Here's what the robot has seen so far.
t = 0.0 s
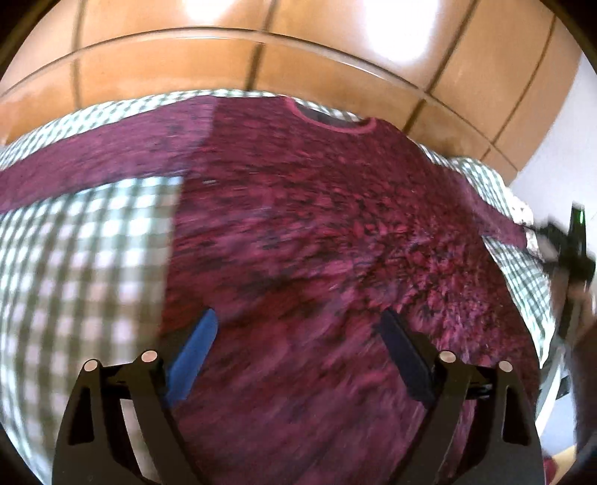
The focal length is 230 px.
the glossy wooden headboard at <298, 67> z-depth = 323 millimeters
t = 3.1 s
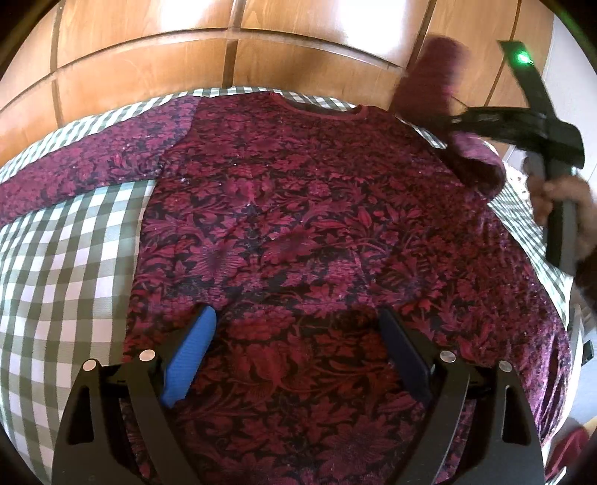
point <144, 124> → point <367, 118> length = 282 millimeters
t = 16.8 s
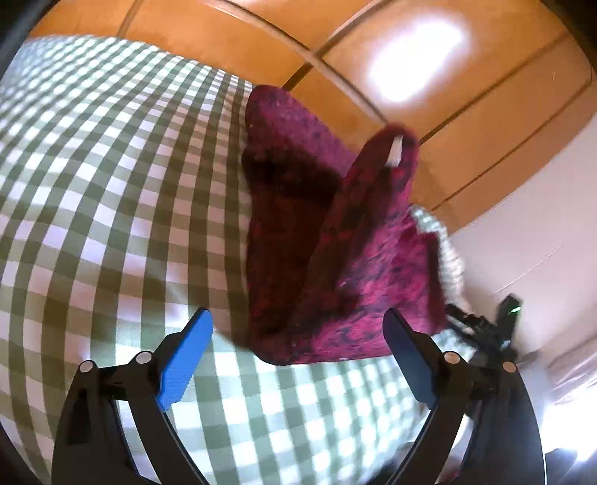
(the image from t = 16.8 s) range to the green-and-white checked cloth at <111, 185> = 126 millimeters
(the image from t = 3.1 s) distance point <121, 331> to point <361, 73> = 530 millimeters
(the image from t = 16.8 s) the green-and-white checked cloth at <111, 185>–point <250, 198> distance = 136 millimeters
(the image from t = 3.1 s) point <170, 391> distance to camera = 55 millimeters
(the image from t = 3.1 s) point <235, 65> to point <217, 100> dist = 141 millimeters
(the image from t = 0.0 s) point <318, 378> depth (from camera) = 112 millimeters
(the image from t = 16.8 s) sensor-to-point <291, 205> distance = 238 millimeters
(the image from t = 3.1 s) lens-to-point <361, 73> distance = 355 millimeters
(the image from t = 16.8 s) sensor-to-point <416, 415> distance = 245 millimeters
